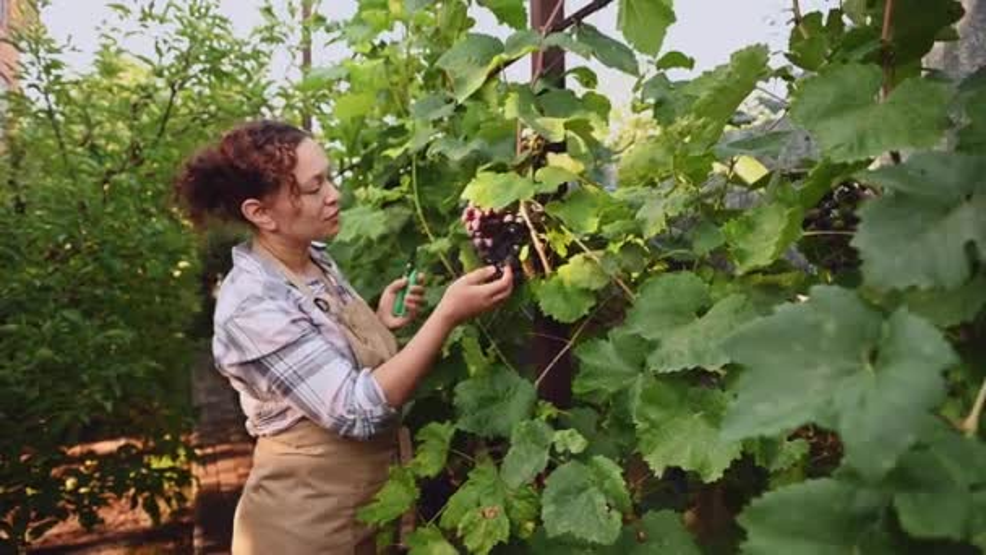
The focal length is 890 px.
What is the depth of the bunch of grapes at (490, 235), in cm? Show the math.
Edges: (516, 212), (516, 277)
True size ≈ 10.1 cm
Size in pixels = 277 − 212 = 65 px
Depth = focal length × true size / size in pixels = 890 × 10.1 / 65 = 138.3 cm
